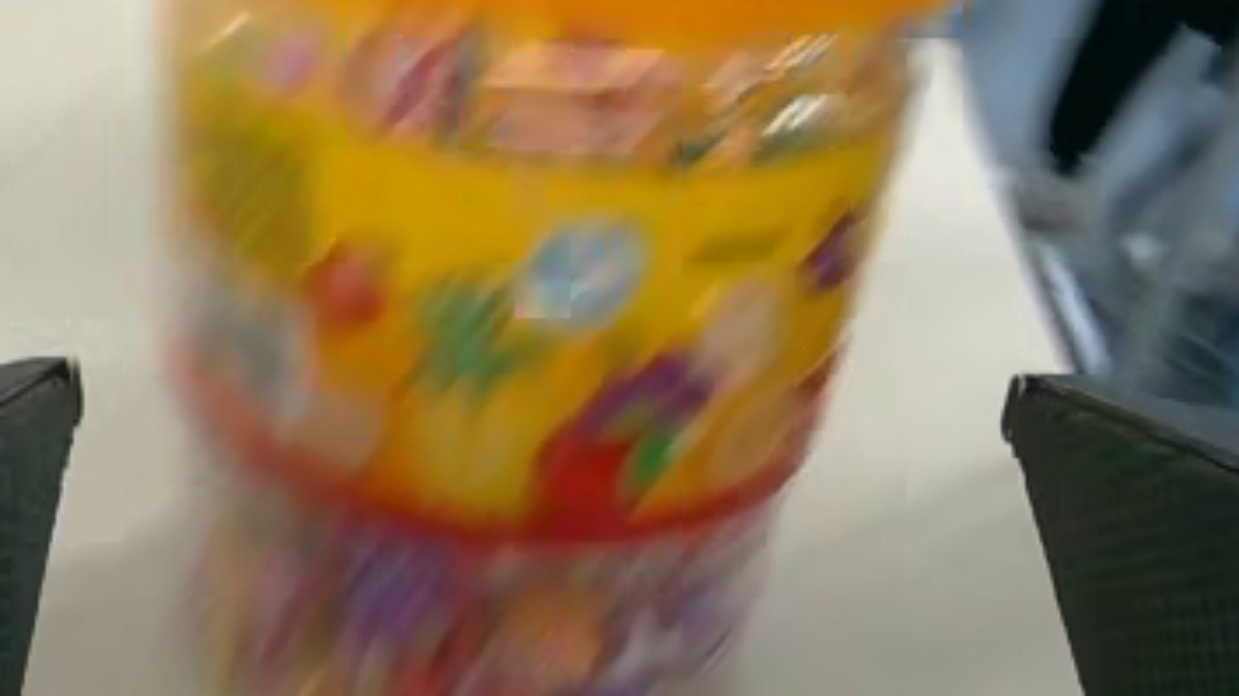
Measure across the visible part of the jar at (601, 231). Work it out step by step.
Physical span ≈ 12.3 cm
Edges: (167, 96), (852, 309)
Span in the image = sqrt((852 - 167)^2 + (309 - 96)^2) = 717 px
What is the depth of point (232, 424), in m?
0.255
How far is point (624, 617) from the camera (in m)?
0.260
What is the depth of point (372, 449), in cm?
23.5
